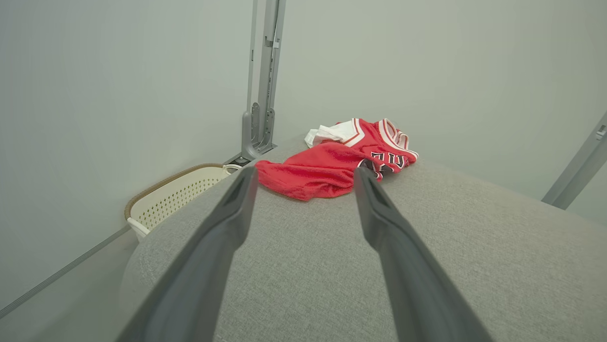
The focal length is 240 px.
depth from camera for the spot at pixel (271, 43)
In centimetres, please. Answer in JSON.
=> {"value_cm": 86.5}
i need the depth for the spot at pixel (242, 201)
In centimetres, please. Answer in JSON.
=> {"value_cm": 8.2}
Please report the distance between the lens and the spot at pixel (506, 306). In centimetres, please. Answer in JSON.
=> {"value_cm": 24.1}
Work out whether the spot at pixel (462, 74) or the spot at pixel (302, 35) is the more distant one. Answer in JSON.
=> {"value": "spot at pixel (302, 35)"}
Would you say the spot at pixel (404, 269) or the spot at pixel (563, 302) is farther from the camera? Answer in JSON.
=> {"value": "spot at pixel (563, 302)"}
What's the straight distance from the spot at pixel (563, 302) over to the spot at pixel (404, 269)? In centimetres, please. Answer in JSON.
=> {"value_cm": 33.0}
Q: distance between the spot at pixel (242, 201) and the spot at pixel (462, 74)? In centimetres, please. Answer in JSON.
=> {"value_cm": 80.2}
